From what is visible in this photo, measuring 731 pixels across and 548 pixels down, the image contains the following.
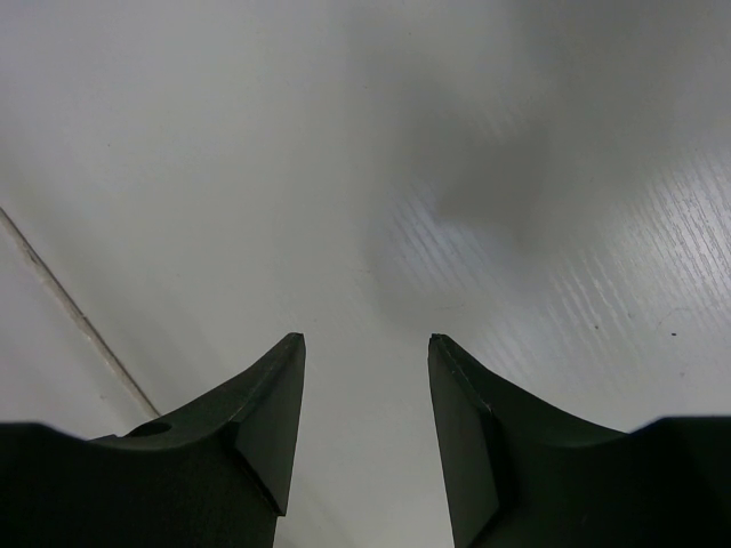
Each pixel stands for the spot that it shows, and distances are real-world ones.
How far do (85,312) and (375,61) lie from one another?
0.292 m

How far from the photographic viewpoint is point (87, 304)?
329 millimetres

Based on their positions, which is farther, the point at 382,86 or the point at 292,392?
the point at 382,86

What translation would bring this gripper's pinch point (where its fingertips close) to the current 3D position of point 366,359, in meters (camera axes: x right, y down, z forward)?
(-0.001, 0.020, 0.087)

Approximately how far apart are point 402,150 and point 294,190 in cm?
5.9

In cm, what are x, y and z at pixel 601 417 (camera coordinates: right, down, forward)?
(9.9, 6.0, 19.3)

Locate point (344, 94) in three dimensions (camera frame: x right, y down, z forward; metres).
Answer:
(-0.012, -0.076, 0.184)

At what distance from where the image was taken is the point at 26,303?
35.7cm

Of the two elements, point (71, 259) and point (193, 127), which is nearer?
point (193, 127)

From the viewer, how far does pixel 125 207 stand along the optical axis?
26.8 cm

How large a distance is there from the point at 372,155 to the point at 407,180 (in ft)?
0.060

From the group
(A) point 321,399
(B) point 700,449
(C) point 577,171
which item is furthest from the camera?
(A) point 321,399

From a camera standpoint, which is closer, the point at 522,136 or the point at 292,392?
the point at 292,392

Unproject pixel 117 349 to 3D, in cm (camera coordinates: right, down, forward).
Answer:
(-19.4, 5.3, 33.7)

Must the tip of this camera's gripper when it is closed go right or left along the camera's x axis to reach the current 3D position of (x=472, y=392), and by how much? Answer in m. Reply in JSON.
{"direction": "right", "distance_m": 0.023}

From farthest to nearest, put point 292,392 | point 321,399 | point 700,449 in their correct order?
point 321,399
point 292,392
point 700,449

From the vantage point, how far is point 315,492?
0.996 feet

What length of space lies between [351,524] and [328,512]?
18 mm

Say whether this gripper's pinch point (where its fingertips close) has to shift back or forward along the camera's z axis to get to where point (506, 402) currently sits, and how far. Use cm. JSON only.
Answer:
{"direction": "back", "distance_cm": 6.1}

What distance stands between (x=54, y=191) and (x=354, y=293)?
22.1cm

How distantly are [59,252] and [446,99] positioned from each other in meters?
0.296

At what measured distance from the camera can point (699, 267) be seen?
0.510 ft

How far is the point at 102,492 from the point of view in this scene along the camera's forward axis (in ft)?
0.142

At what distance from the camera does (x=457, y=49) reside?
0.524 ft

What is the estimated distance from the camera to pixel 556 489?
0.052 meters

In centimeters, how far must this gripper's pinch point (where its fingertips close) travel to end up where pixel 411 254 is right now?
6.4

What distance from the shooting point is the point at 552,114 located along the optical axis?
156 millimetres
